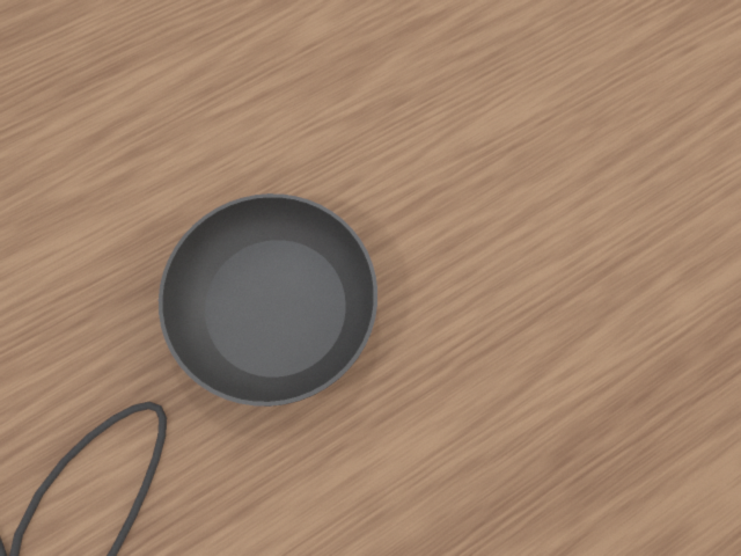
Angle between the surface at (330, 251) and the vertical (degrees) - 48°
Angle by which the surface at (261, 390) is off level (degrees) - 52°
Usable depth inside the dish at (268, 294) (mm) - 29 millimeters
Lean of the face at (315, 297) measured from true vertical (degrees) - 90°
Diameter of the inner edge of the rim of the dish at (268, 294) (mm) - 110 millimeters
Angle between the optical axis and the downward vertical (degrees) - 15°
